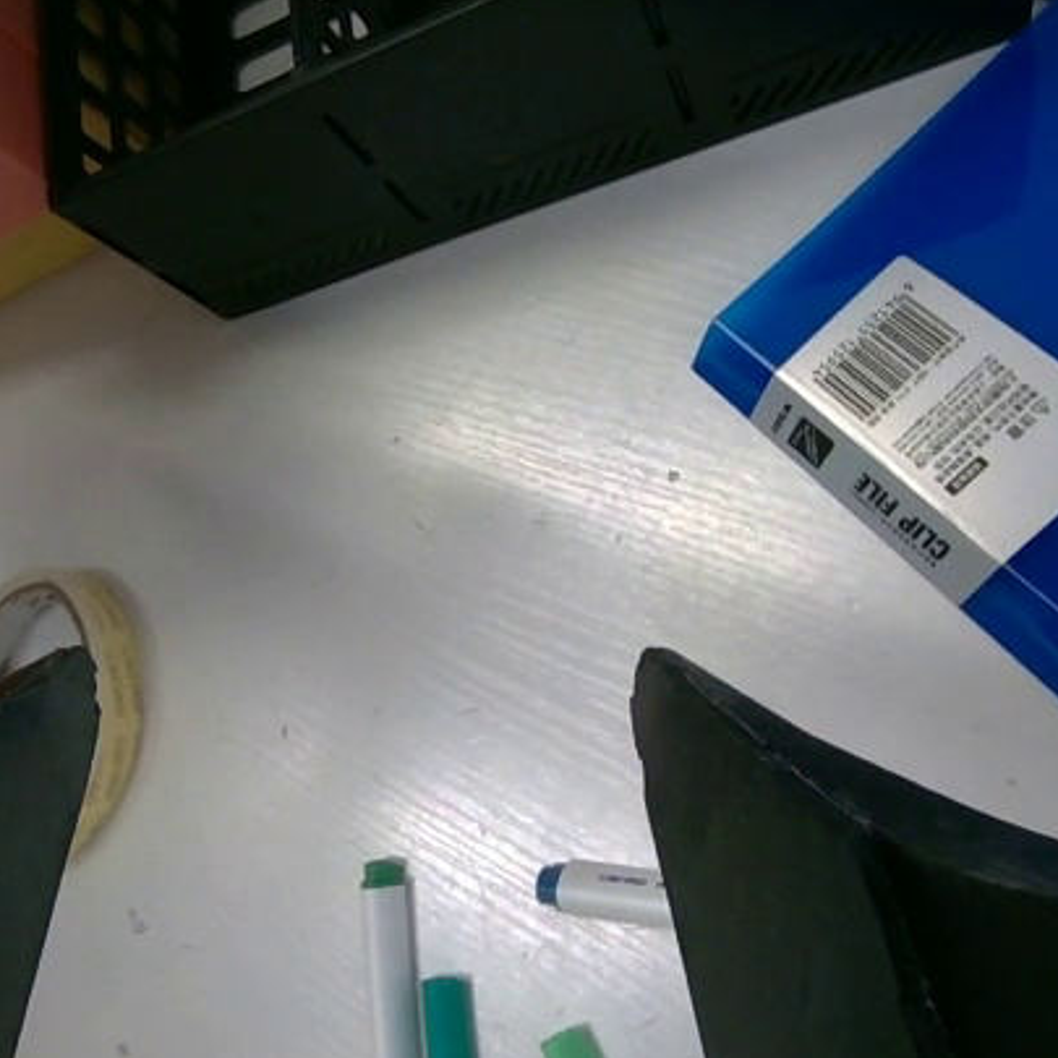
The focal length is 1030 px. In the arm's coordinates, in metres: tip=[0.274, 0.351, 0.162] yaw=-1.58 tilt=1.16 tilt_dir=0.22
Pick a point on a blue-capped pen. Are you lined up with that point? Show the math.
Blue-capped pen: pixel (596, 892)
Spot straight below the gripper: (634, 723)
Error right in the picture: about -0.011 m
Error up in the picture: about -0.043 m
Picture right, in the arm's axes = (cos(yaw), sin(yaw)) = (cos(-1.58), sin(-1.58)) = (-0.009, -1.000)
Picture up, in the arm's axes = (-sin(yaw), cos(yaw)) = (1.000, -0.009)
Move = error right * picture right + error up * picture up = -0.011 * (-0.009, -1.000) + (-0.043) * (1.000, -0.009) = (-0.043, 0.011) m
Goal = tip + move = (0.274, 0.351) + (-0.043, 0.011) = (0.231, 0.362) m
Distance to move = sqrt((-0.043)^2 + 0.011^2) = 0.044 m
Lined up (within 0.02 m)? 0.044 >= 0.02, so no
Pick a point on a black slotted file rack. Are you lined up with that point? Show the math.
Black slotted file rack: pixel (505, 30)
Spot straight below the gripper: (634, 723)
Error right in the picture: about -0.001 m
Error up in the picture: about 0.159 m
Picture right, in the arm's axes = (cos(yaw), sin(yaw)) = (cos(-1.58), sin(-1.58)) = (-0.009, -1.000)
Picture up, in the arm's axes = (-sin(yaw), cos(yaw)) = (1.000, -0.009)
Move = error right * picture right + error up * picture up = -0.001 * (-0.009, -1.000) + 0.159 * (1.000, -0.009) = (0.159, 0.000) m
Goal = tip + move = (0.274, 0.351) + (0.159, 0.000) = (0.433, 0.351) m
Distance to move = sqrt(0.159^2 + 0.000^2) = 0.159 m
Lined up (within 0.02 m)? 0.159 >= 0.02, so no
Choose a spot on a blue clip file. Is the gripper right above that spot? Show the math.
Blue clip file: pixel (1001, 369)
Spot straight below the gripper: (634, 723)
Error right in the picture: about 0.095 m
Error up in the picture: about 0.080 m
Picture right, in the arm's axes = (cos(yaw), sin(yaw)) = (cos(-1.58), sin(-1.58)) = (-0.009, -1.000)
Picture up, in the arm's axes = (-sin(yaw), cos(yaw)) = (1.000, -0.009)
Move = error right * picture right + error up * picture up = 0.095 * (-0.009, -1.000) + 0.080 * (1.000, -0.009) = (0.079, -0.096) m
Goal = tip + move = (0.274, 0.351) + (0.079, -0.096) = (0.353, 0.255) m
Distance to move = sqrt(0.079^2 + (-0.096)^2) = 0.124 m
Lined up (within 0.02 m)? 0.124 >= 0.02, so no
